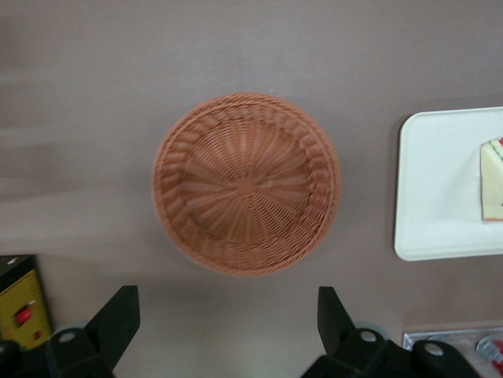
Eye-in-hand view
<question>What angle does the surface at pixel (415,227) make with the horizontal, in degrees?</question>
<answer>0</answer>
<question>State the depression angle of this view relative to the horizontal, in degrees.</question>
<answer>76</answer>
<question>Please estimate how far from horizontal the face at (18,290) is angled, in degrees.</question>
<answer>88</answer>
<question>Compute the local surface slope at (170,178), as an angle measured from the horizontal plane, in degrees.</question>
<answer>60</answer>
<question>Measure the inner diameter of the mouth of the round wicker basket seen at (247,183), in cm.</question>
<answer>27.3</answer>
